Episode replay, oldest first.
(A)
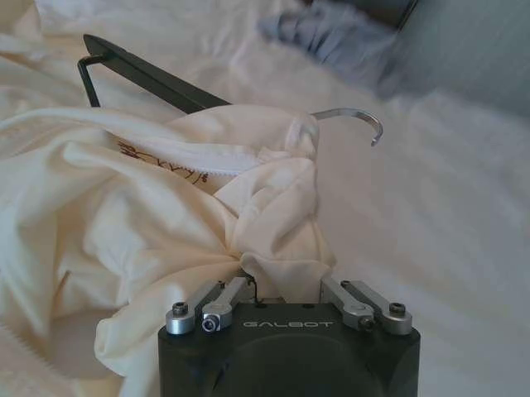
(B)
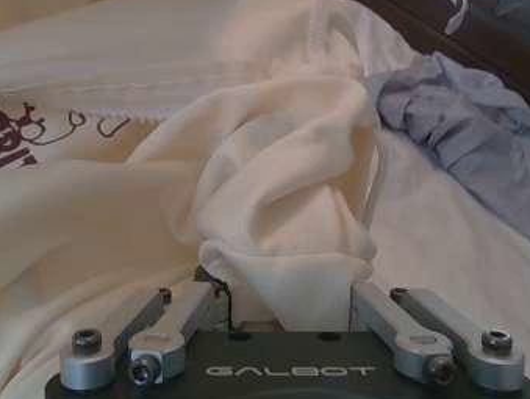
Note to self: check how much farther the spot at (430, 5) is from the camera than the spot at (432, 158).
By about 179.0 cm.
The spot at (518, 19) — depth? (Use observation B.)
258.1 cm, roughly.
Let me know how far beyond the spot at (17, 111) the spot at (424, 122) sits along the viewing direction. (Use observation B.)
The spot at (424, 122) sits 74.1 cm further back.
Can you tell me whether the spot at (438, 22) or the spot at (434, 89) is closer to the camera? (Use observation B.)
The spot at (434, 89), it seems.
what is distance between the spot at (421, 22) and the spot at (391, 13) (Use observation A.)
It comes to 50.6 cm.
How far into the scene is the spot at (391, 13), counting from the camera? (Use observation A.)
About 235.3 cm from the camera.
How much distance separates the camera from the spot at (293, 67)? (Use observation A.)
That's 74.6 cm.
